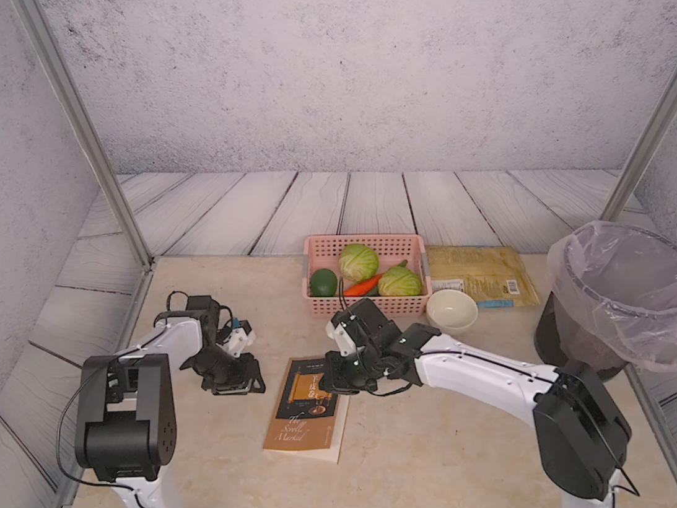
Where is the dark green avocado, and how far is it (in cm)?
(323, 282), 112.6 cm
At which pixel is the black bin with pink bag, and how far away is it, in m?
(619, 292), 0.958 m
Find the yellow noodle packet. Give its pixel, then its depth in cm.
(497, 276), 116.3 cm
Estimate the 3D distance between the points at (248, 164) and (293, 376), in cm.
49.0
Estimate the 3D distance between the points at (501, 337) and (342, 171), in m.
0.53
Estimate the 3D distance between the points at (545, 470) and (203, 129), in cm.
89.5
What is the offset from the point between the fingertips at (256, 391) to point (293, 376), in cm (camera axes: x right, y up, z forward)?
7.2, 2.3, 3.8
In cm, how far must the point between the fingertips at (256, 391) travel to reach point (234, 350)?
11.5
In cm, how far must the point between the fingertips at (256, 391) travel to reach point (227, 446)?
11.6
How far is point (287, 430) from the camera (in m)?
0.91
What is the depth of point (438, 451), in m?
0.90
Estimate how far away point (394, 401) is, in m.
0.97
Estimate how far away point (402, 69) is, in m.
0.91
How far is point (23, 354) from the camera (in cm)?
79.4
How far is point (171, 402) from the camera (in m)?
0.56
